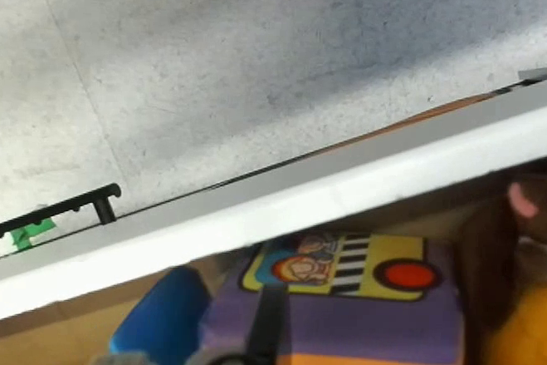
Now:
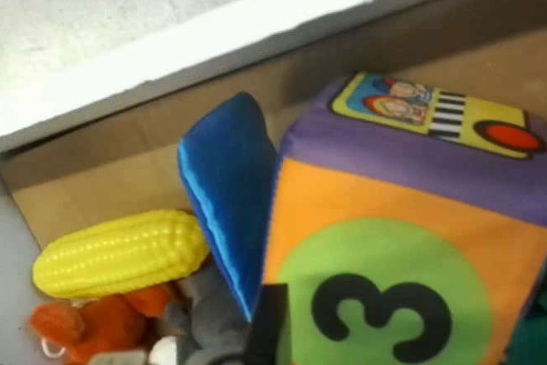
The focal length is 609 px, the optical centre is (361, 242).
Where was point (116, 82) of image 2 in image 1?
[29, 300]
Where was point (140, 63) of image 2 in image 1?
[51, 284]
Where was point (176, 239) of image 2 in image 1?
out of view
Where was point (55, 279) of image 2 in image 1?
out of view
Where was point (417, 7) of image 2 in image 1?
hidden
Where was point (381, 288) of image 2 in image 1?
out of view
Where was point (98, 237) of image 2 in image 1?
out of view
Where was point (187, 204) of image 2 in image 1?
out of view
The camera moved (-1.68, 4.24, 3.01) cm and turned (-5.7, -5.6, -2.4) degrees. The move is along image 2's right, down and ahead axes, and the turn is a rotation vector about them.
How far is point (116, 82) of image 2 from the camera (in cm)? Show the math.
In image 1: (29, 300)
Lens distortion: small
Corrected for the turn = (29, 300) rotated by (5.7, 5.6, 2.4) degrees = (103, 226)
Disparity in y = 226 - 82 = 144 px
Pixels from centre = 226 - 242 = -16 px
Depth = (focal length * move down - pixels from centre * move ahead) / disparity = (609 * 4.24 - (-16) * 3.01) / 144 = (2582.16 - (-48.16)) / 144 = 2630.32 / 144 = 18.3 cm
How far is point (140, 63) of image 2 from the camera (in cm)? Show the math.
In image 1: (51, 284)
Lens distortion: small
Corrected for the turn = (51, 284) rotated by (5.7, 5.6, 2.4) degrees = (123, 212)
Disparity in y = 212 - 63 = 149 px
Pixels from centre = 212 - 242 = -30 px
Depth = (focal length * move down - pixels from centre * move ahead) / disparity = (609 * 4.24 - (-30) * 3.01) / 149 = (2582.16 - (-90.3)) / 149 = 2672.46 / 149 = 17.9 cm
